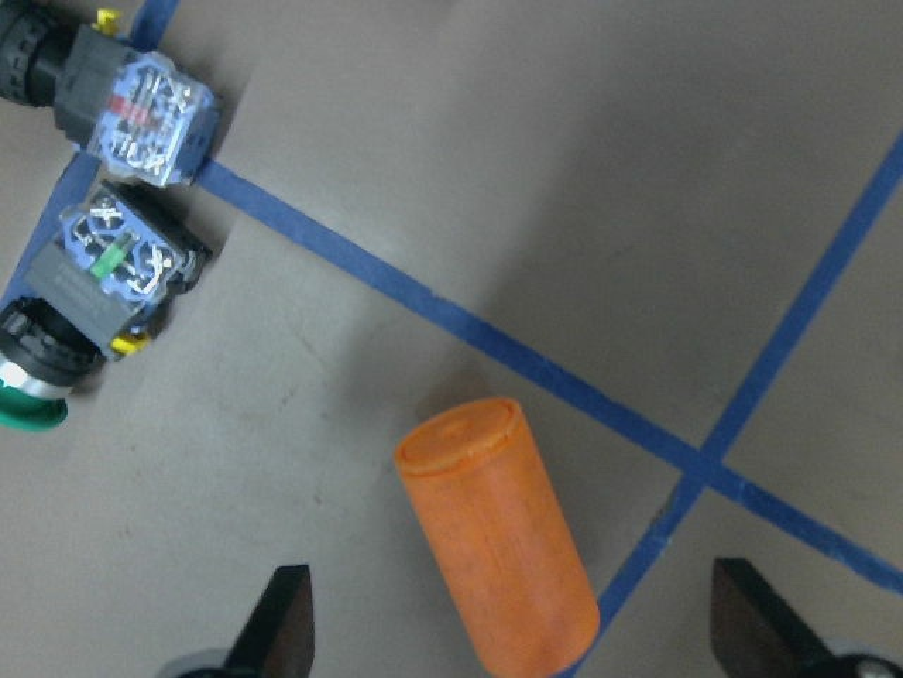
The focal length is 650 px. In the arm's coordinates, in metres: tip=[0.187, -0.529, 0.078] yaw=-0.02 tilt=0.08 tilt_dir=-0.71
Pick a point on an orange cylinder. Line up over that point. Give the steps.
Orange cylinder: pixel (471, 469)
Where the gripper would land: (487, 504)
Gap right in the picture ≈ -0.005 m
Gap up in the picture ≈ 0.012 m
Picture right, in the arm's axes = (cos(yaw), sin(yaw)) = (cos(-0.02), sin(-0.02)) = (1.000, -0.020)
Picture up, in the arm's axes = (-sin(yaw), cos(yaw)) = (0.020, 1.000)
Move = gap right × picture right + gap up × picture up = -0.005 × (1.000, -0.020) + 0.012 × (0.020, 1.000) = (-0.005, 0.012) m
Target = tip + move = (0.187, -0.529) + (-0.005, 0.012) = (0.182, -0.517) m
Distance to move = √((-0.005)² + 0.012²) = 0.013 m
Already lined up (within 0.02 m)? 0.013 < 0.02, so yes
